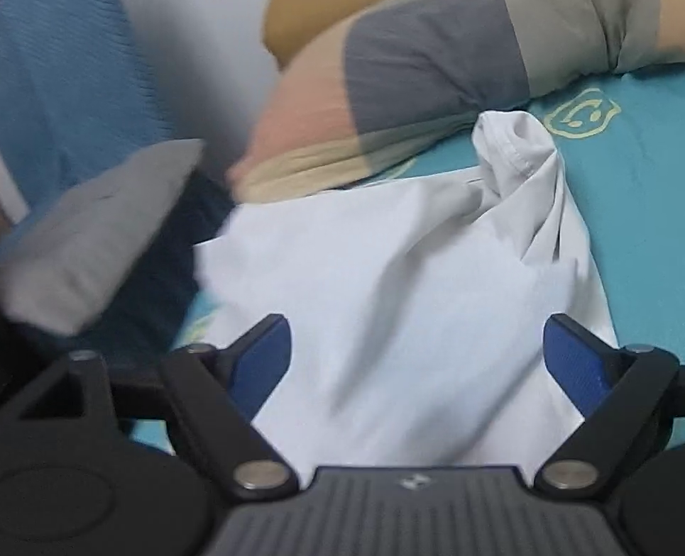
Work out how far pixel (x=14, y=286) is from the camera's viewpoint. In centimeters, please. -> about 63.6 centimeters
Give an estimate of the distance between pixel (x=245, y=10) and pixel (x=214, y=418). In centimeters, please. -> about 96.6 centimeters
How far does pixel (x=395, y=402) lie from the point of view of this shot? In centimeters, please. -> about 23.0 centimeters
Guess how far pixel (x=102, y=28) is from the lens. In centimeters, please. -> about 75.3 centimeters
